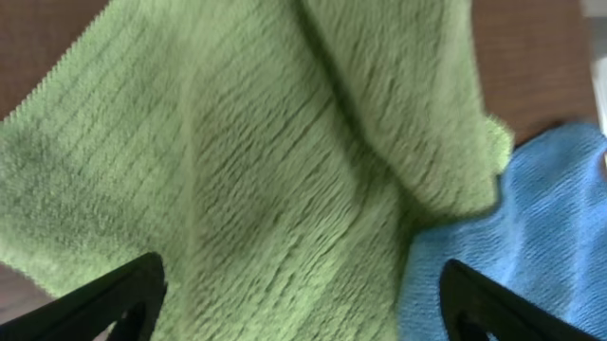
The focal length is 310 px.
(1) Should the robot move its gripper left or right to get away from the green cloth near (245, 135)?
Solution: right
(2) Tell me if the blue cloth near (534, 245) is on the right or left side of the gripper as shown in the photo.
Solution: right
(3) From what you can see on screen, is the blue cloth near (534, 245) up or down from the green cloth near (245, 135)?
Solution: down
